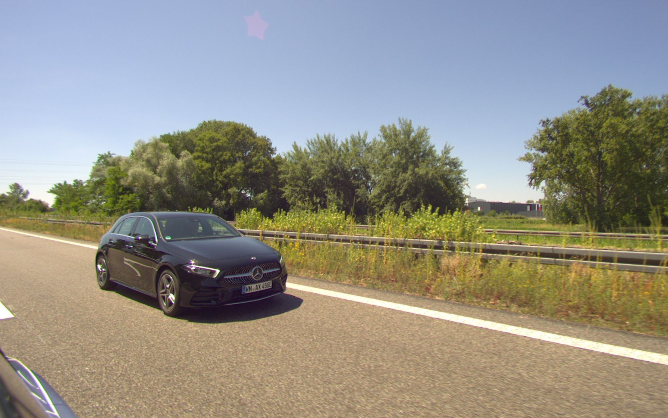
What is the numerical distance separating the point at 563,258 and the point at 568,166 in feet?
203

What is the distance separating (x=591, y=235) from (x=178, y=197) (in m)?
80.6

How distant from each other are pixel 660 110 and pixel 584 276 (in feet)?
224

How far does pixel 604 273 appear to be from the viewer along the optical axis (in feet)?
19.3

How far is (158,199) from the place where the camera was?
7556cm

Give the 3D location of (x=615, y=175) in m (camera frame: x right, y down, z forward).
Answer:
(45.38, -5.18, 59.56)

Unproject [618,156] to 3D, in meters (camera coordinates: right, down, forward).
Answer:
(44.35, -7.93, 57.46)

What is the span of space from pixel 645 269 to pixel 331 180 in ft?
136

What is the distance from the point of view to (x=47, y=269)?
30.6 ft

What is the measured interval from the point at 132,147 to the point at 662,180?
320 feet

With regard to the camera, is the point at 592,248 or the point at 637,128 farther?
the point at 637,128

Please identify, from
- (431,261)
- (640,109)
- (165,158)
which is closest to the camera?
(431,261)

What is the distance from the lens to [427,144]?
4050 centimetres

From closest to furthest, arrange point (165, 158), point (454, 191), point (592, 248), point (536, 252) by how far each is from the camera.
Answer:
1. point (592, 248)
2. point (536, 252)
3. point (454, 191)
4. point (165, 158)

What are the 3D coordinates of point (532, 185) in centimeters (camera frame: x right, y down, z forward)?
(3164, -365, 5904)

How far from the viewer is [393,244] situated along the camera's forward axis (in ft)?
28.3

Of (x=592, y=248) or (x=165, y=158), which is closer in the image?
(x=592, y=248)

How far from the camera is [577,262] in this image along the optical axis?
5675mm

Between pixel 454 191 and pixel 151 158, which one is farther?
pixel 151 158

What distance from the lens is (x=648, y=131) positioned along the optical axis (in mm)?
57199

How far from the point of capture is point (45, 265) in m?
10.5

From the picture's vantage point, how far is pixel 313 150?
45.1m

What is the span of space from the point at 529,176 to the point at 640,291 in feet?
201
